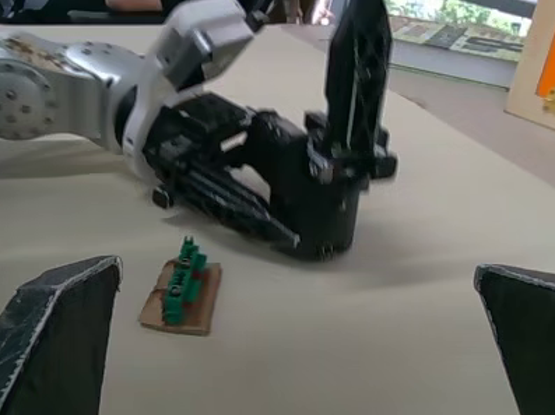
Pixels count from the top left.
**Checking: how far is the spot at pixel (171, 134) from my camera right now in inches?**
around 11.9 inches

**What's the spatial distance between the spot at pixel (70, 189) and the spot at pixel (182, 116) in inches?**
around 3.5 inches

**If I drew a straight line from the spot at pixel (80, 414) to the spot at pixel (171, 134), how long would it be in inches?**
around 9.2 inches

